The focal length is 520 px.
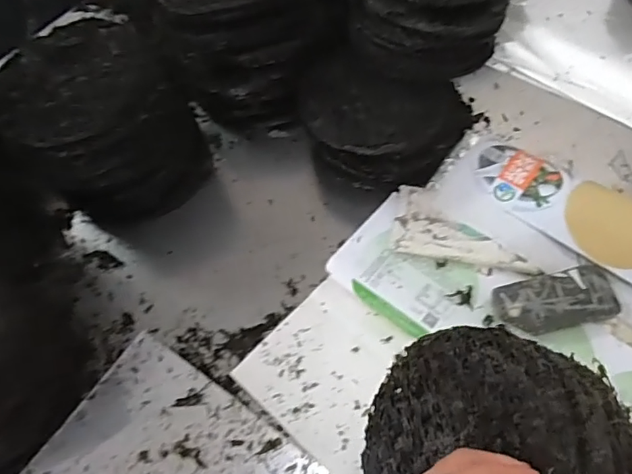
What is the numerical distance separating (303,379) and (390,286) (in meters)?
0.154

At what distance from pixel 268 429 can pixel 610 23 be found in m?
0.919

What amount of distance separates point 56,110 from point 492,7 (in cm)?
54.4

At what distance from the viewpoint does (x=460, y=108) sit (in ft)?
2.462

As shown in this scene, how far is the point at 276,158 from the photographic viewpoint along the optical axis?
80.3 centimetres

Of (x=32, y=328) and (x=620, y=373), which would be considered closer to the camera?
(x=620, y=373)

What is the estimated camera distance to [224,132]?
82.7 centimetres

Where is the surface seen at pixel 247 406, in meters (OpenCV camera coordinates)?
(-0.079, 0.199, 0.636)

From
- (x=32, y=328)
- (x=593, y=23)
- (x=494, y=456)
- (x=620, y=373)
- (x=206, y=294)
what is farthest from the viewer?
(x=593, y=23)

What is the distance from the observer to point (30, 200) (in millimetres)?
764

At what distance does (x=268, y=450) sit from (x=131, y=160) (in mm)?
381

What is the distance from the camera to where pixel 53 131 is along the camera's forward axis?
0.628 meters

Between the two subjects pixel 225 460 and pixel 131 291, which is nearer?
pixel 225 460

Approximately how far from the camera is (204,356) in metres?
0.672

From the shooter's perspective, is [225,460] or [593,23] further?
[593,23]

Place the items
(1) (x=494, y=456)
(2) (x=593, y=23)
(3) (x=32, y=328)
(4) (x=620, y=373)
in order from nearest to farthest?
(1) (x=494, y=456)
(4) (x=620, y=373)
(3) (x=32, y=328)
(2) (x=593, y=23)

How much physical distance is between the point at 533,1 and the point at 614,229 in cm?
46.1

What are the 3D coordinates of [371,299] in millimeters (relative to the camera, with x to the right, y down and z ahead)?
(70, 77, 648)

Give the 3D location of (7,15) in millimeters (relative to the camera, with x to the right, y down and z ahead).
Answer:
(-914, -663, 1645)

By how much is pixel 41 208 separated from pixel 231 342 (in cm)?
33.9

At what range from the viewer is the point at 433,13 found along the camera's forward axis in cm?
61.9

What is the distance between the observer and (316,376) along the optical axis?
638mm

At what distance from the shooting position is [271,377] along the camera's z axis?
0.639 m
